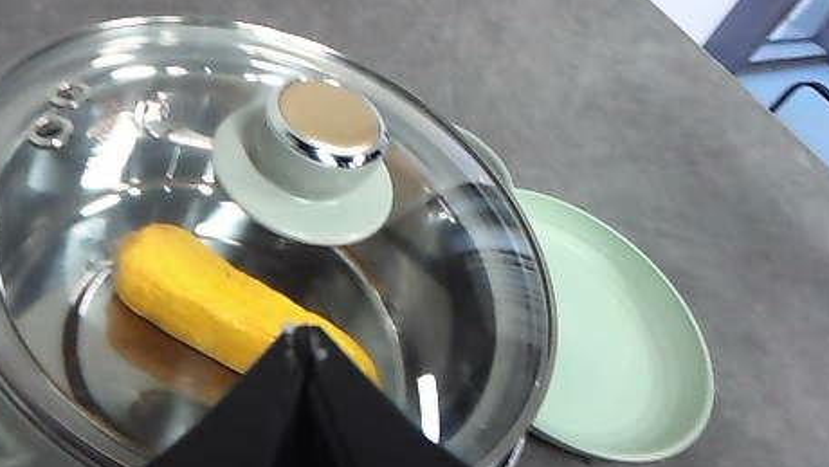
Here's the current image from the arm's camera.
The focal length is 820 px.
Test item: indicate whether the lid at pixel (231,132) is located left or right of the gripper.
left
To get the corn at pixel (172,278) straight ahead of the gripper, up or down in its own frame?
down
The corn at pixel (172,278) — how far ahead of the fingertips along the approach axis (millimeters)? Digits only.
207
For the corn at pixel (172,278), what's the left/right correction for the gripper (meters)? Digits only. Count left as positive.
0.058
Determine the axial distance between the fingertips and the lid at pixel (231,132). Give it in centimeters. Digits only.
17.4
